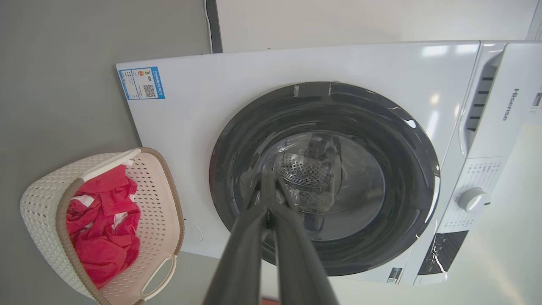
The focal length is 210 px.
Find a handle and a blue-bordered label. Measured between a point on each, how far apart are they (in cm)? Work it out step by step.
Handle: at (172, 271), depth ≈ 48.1 cm
Blue-bordered label: at (140, 79), depth ≈ 44.7 cm
Difference in the image plane ≈ 43.9 cm
Depth difference = 48.1 - 44.7 = 3.4 cm
Distance = √(difference in the image plane² + depth difference²) = √(43.9² + 3.4²) = 44.0 cm
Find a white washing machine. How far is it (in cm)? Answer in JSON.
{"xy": [382, 122], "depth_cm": 36.3}
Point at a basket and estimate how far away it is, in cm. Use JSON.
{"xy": [48, 195], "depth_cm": 28.5}
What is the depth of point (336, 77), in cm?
37.3
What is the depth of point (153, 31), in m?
0.553
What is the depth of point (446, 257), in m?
0.532
